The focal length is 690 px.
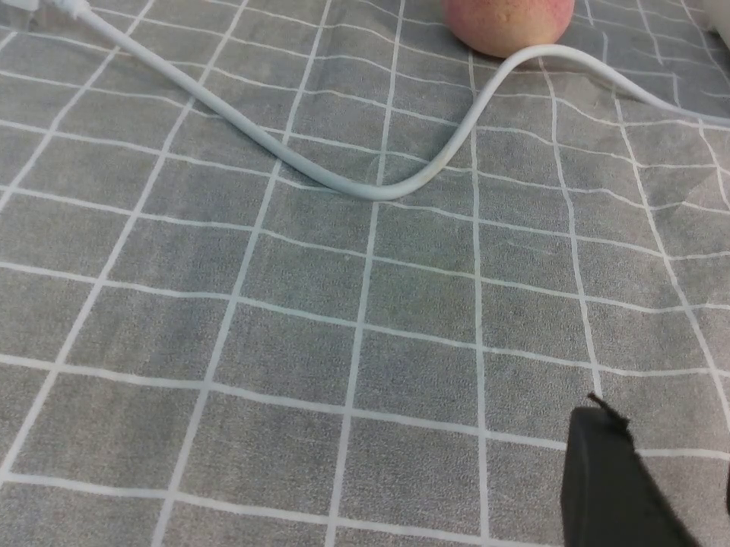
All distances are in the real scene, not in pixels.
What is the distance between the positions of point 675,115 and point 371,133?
0.20 meters

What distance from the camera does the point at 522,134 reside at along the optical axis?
360 mm

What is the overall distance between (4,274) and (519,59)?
285mm

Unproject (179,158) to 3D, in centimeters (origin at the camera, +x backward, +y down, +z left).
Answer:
(-29.0, -4.7, 7.6)

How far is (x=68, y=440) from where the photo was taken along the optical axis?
0.640ft

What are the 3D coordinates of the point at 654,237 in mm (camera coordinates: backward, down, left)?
(-320, -17, -138)

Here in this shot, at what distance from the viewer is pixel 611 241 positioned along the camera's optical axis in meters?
0.31

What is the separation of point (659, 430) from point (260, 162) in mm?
192

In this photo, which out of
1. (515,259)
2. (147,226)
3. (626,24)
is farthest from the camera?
(626,24)

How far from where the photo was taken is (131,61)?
0.33 metres

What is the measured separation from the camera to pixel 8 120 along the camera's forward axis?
0.923 ft

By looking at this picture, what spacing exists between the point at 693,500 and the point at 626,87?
0.27 m

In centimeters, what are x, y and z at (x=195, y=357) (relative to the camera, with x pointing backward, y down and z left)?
(-22.2, 2.7, 5.3)

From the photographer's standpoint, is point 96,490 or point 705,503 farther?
point 705,503

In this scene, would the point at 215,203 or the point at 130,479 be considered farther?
the point at 215,203

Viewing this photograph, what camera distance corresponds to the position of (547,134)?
1.198 feet

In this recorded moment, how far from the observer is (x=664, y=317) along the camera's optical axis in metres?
0.28

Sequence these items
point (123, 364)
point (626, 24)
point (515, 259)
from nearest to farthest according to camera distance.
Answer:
1. point (123, 364)
2. point (515, 259)
3. point (626, 24)

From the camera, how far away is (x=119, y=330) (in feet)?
0.73

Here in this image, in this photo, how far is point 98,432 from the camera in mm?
199

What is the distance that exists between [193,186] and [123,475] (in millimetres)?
125

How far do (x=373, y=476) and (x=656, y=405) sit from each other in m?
0.11

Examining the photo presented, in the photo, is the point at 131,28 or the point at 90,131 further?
the point at 131,28
